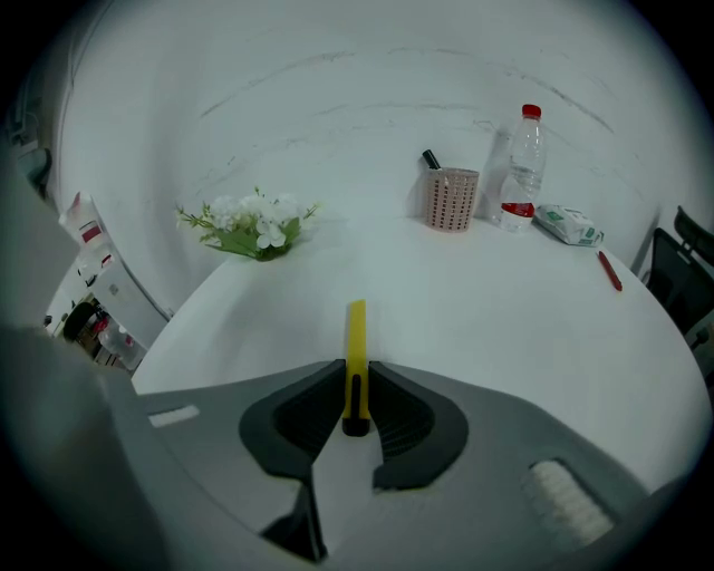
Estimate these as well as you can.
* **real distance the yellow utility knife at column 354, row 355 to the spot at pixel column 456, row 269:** 16.1 cm
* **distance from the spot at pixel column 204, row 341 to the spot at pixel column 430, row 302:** 24.7 cm
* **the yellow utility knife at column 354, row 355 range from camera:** 11.4 cm
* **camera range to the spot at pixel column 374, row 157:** 25.6 cm
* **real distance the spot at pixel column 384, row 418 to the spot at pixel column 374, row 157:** 34.5 cm
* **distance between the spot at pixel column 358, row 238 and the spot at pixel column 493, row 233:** 24.2 cm
